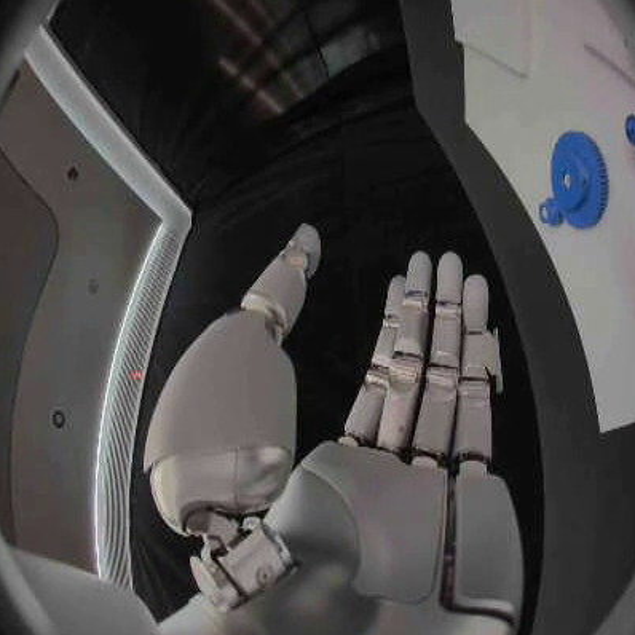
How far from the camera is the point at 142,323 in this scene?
143.6 cm

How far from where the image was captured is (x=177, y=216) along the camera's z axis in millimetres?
1598

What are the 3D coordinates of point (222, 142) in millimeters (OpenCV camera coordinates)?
(-644, -927, 1193)

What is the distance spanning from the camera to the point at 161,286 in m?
1.555

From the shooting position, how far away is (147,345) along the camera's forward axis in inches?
57.97

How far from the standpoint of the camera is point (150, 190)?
134.3 centimetres

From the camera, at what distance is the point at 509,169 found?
0.161 m

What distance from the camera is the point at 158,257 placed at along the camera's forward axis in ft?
4.947

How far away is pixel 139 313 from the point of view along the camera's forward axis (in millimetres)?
1414

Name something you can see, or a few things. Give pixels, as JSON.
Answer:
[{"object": "gear", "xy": [579, 179]}]
